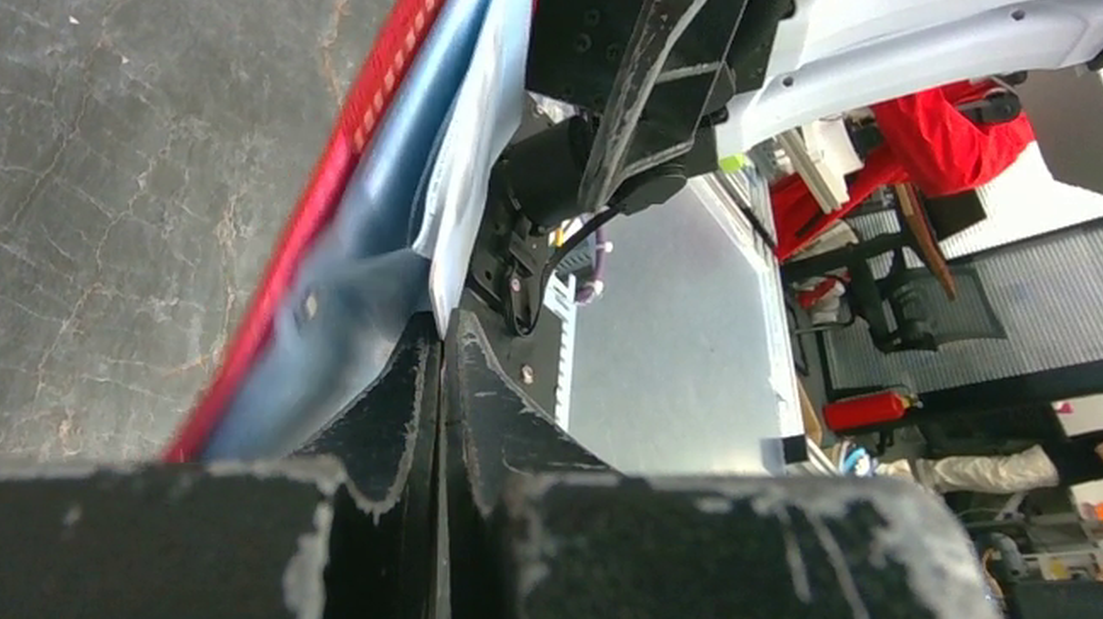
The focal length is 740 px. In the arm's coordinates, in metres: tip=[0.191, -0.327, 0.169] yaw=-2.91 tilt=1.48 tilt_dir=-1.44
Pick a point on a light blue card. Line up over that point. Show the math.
Light blue card: at (400, 206)
Where the gripper would land: (95, 469)
Gap right in the image ≈ -0.027 m, ignoring height (the point only appears right of the landing spot because of the viewpoint)
Gap up in the image ≈ 0.008 m
Image right, in the arm's axes = (cos(yaw), sin(yaw)) = (cos(-2.91), sin(-2.91)) = (-0.973, -0.230)
Image up, in the arm's axes = (-sin(yaw), cos(yaw)) = (0.230, -0.973)
Move = gap right * image right + gap up * image up = -0.027 * (-0.973, -0.230) + 0.008 * (0.230, -0.973) = (0.028, -0.002) m
Goal = tip + move = (0.191, -0.327) + (0.028, -0.002) = (0.219, -0.329) m
Distance to move = sqrt(0.028^2 + (-0.002)^2) = 0.028 m
Lined up before moving (within 0.02 m)? 0.028 >= 0.02, so no
